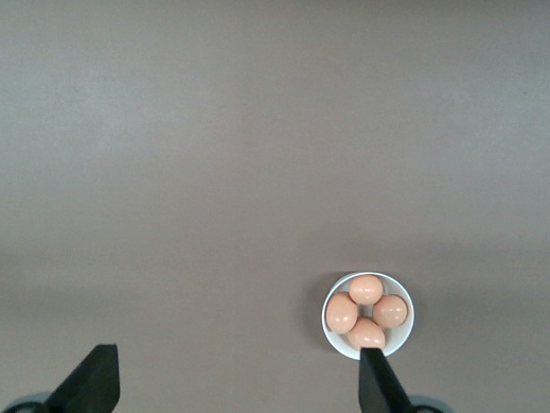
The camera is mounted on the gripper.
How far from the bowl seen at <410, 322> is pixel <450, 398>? approximately 6.1 inches
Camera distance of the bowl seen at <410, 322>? approximately 21.2 inches
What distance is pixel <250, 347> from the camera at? approximately 23.0 inches
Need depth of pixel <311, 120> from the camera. approximately 21.5 inches
